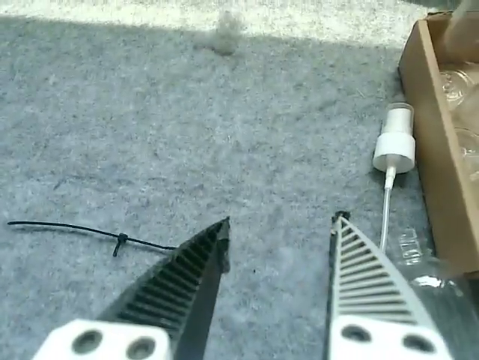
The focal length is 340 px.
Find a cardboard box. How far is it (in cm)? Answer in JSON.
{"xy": [453, 213], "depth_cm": 17.1}
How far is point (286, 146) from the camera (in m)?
0.225
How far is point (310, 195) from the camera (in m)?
0.210
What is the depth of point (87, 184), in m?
0.224
